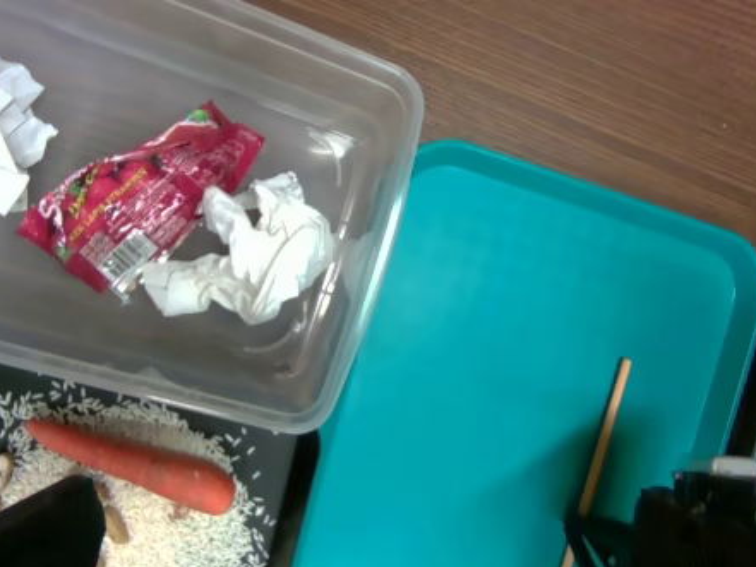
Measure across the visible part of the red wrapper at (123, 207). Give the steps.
True size ≈ 12.2 cm
Opposite edges: (66, 262), (222, 114)
Size in the image = √((222 − 66)² + (262 − 114)²) = 215 px
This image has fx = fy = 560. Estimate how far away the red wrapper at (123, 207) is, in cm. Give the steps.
Distance from the camera = focal length × true size ÷ size in the image = 560 × 12.2 ÷ 215 = 31.8 cm
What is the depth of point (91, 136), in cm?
33.4
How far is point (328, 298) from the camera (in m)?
0.361
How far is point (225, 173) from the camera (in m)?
0.323
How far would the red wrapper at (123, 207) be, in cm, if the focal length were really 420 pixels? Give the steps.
Distance from the camera = focal length × true size ÷ size in the image = 420 × 12.2 ÷ 215 = 23.8 cm
